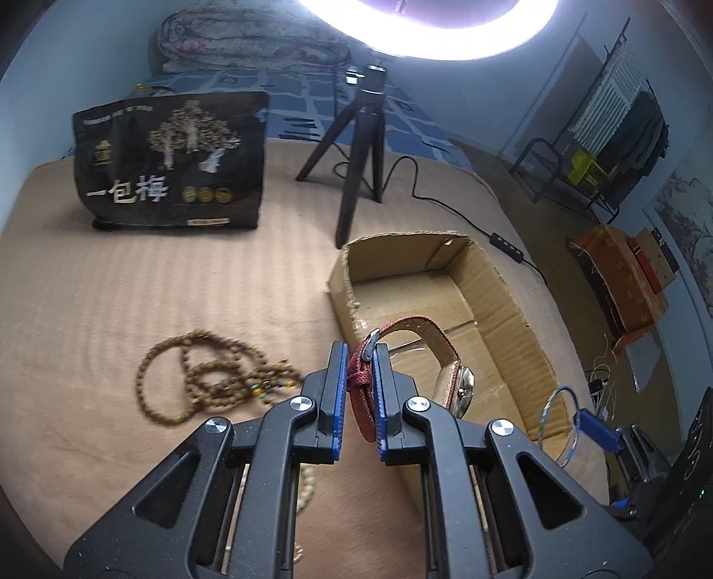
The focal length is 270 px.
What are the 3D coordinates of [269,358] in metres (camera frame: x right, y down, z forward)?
(-0.074, 0.066, 0.219)

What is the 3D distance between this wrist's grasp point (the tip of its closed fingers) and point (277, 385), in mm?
108

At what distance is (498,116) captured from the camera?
4.891 feet

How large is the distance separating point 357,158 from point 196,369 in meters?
0.252

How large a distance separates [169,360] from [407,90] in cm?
170.7

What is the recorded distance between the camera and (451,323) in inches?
11.30

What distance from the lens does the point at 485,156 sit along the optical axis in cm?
167.5

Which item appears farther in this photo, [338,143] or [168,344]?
[338,143]

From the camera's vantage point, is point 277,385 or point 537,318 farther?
point 537,318

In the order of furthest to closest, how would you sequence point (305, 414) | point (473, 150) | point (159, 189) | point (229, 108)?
point (473, 150) > point (159, 189) > point (229, 108) > point (305, 414)

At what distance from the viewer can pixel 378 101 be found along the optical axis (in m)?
0.236

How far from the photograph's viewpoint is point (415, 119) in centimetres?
73.7

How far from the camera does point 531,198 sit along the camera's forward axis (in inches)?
59.93

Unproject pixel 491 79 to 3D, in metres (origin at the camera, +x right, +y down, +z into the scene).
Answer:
(0.855, -1.291, 1.245)

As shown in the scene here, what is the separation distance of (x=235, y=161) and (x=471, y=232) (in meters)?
0.359

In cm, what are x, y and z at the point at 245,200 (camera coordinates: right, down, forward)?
(-11.4, -8.2, 25.5)

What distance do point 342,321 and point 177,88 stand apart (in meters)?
0.820

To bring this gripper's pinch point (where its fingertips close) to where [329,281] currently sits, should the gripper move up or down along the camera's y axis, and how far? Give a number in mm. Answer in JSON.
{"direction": "up", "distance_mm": 34}

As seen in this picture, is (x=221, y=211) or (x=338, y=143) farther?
(x=338, y=143)

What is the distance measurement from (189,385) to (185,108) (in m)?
0.238

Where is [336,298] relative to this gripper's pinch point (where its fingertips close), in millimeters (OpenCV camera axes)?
(-19, -19, 116)

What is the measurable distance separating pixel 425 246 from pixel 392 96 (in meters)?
0.856

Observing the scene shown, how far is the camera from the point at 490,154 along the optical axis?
1755 mm

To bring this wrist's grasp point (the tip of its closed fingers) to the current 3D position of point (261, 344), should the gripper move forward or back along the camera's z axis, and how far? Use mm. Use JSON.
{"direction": "forward", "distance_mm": 93}

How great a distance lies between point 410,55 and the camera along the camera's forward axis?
0.185 m

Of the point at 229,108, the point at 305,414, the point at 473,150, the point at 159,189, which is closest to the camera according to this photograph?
the point at 305,414

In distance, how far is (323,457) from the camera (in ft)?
0.214
